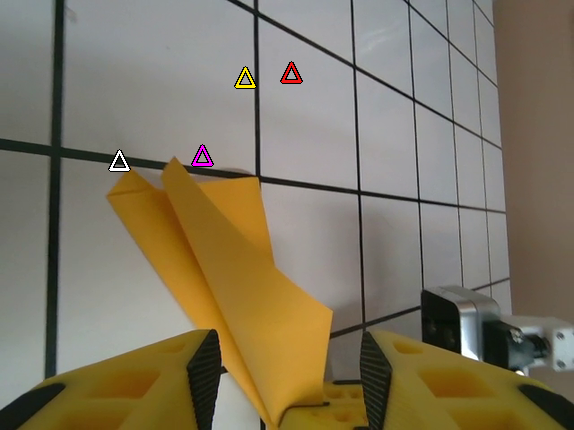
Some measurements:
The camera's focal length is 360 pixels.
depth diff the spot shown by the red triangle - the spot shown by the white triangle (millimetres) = 78
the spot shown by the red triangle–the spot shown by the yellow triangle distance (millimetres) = 41
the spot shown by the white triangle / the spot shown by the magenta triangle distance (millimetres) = 41
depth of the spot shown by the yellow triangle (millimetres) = 201
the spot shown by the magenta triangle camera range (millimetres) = 179
